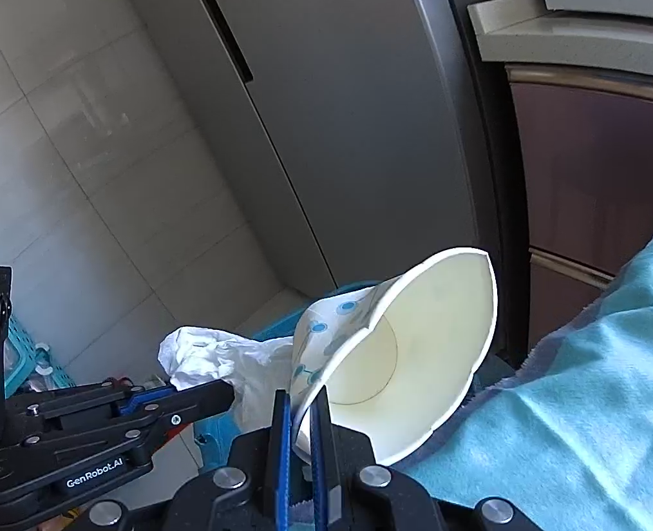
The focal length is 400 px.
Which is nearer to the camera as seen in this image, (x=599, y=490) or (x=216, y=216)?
(x=599, y=490)

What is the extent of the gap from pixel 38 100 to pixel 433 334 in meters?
1.249

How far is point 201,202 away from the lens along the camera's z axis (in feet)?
4.242

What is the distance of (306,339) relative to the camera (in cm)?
13.8

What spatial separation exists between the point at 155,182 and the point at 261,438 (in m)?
1.250

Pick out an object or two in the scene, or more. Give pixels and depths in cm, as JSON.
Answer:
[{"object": "crushed yellow paper cup", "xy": [413, 355], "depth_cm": 16.9}, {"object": "towel", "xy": [216, 358], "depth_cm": 21.3}]

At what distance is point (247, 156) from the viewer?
1.068 m

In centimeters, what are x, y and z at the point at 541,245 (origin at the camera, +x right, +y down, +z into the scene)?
(38.0, -4.2, 62.3)

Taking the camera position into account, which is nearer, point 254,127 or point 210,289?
point 254,127

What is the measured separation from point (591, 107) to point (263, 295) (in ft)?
4.375

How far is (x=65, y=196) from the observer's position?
100.5cm

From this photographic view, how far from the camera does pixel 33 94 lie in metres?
0.850

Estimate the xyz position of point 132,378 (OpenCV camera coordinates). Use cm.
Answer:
(-71.9, 41.2, 130.1)

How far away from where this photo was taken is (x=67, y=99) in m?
0.924

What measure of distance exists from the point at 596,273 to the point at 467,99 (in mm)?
348

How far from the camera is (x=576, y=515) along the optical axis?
10.6 cm

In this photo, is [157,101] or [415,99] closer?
[415,99]

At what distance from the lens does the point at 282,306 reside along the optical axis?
1.506 m
